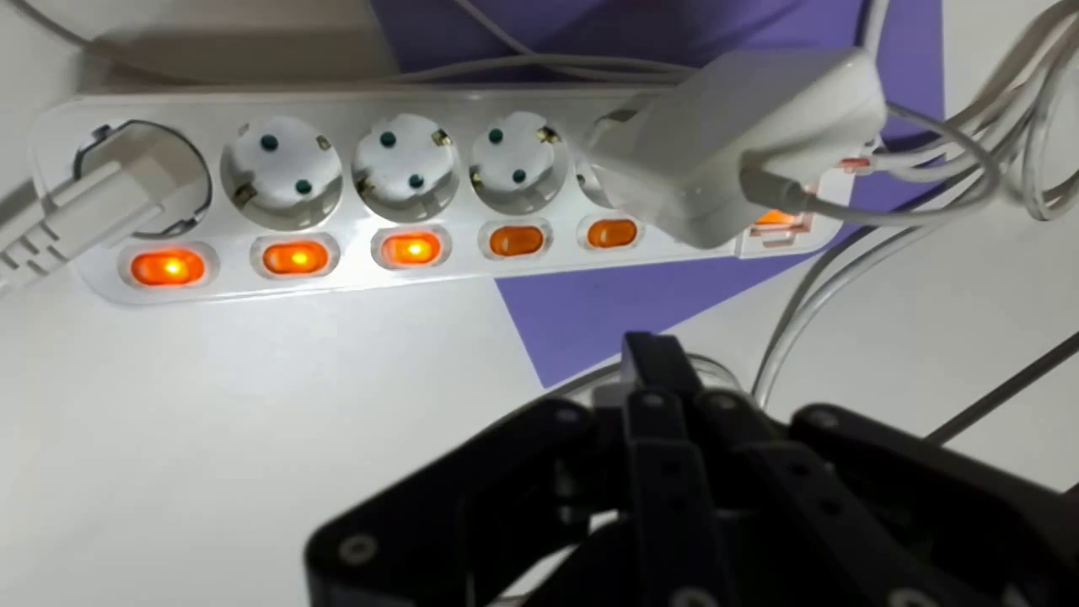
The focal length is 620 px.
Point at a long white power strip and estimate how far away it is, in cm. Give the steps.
Location: (402, 186)
Opposite edges: (429, 88), (441, 279)
Apparent size = √((441 - 429)² + (279 - 88)²) = 191 px
Actual size ≈ 7.3 cm
Depth = focal length · actual size / apparent size = 620 · 7.3 / 191 = 23.7 cm
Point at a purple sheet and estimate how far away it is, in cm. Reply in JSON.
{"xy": [575, 308], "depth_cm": 31.5}
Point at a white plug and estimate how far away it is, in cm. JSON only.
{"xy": [136, 192], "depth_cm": 18.6}
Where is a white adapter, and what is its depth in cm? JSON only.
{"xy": [781, 110], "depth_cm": 17.8}
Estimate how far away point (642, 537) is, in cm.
8.0
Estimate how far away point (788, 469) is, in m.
0.10
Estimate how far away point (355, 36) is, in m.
0.24
